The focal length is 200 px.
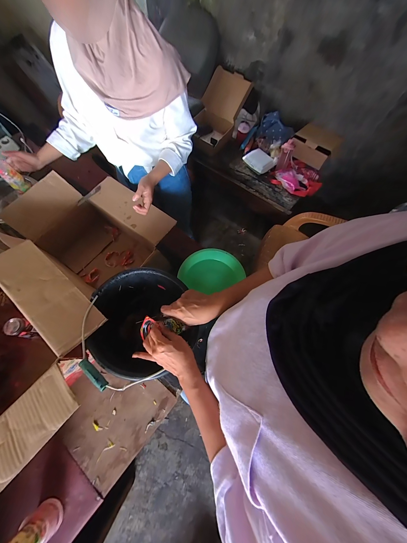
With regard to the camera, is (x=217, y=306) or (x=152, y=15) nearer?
(x=217, y=306)

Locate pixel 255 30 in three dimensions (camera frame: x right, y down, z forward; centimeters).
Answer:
(30.7, -141.4, 119.6)

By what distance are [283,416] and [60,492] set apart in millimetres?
743

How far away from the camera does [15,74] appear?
1.116 metres

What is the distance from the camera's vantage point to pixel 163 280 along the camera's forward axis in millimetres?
579

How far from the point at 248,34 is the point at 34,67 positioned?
127.4cm

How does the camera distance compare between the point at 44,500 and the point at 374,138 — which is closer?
the point at 44,500

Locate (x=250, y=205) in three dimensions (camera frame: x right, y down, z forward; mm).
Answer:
(346, -484, 1497)

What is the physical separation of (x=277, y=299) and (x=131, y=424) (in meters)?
0.623

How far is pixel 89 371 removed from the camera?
420 mm

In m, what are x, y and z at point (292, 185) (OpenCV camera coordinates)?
(0.570, -0.550, 1.305)

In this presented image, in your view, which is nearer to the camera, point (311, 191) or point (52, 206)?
point (52, 206)

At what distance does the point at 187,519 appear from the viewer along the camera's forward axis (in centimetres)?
102.6

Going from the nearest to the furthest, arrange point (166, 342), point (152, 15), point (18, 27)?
point (166, 342), point (18, 27), point (152, 15)

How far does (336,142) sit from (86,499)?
2056mm

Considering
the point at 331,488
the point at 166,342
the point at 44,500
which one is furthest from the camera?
the point at 44,500

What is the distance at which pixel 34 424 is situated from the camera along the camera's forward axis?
37.6cm

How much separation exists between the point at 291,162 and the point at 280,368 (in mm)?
1547

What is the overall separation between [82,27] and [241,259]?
4.363 feet

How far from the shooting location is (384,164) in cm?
128.1

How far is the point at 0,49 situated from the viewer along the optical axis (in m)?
1.025

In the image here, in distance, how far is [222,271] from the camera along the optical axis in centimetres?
81.3

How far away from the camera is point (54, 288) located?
1.652 feet
